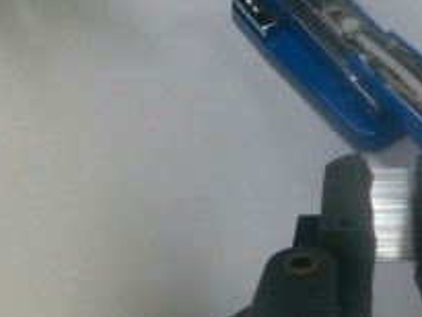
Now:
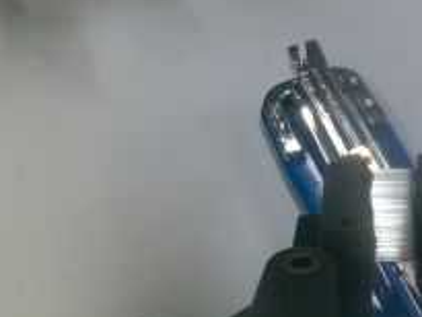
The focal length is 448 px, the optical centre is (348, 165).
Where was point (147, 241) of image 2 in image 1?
[143, 123]
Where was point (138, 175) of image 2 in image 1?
[123, 74]
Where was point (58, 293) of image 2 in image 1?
[65, 175]
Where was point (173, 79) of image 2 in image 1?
out of view
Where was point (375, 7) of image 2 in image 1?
out of view
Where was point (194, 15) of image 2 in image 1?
out of view
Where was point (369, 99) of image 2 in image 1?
out of view
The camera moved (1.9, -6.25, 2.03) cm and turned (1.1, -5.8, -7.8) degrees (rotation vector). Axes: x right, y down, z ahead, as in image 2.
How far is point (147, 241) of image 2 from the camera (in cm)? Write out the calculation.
Same point in image 1: (143, 123)
Lens distortion: small
With the camera's turn undone = (143, 123) rotated by (-1.1, 5.8, 7.8) degrees = (202, 110)
Shift in y = 110 - 241 = -131 px
Pixels from centre = 110 - 165 = -55 px
Depth = (focal length · move down - pixels from centre · move ahead) / shift = (448 · (-6.25) - (-55) · 2.03) / (-131) = (-2800 - (-111.65)) / (-131) = -2688.35 / (-131) = 20.5 cm
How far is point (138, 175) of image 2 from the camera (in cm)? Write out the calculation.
Same point in image 1: (123, 74)
Lens distortion: small
With the camera's turn undone = (123, 74) rotated by (-1.1, 5.8, 7.8) degrees = (191, 61)
Shift in y = 61 - 175 = -114 px
Pixels from centre = 61 - 165 = -104 px
Depth = (focal length · move down - pixels from centre · move ahead) / shift = (448 · (-6.25) - (-104) · 2.03) / (-114) = (-2800 - (-211.12)) / (-114) = -2588.88 / (-114) = 22.7 cm
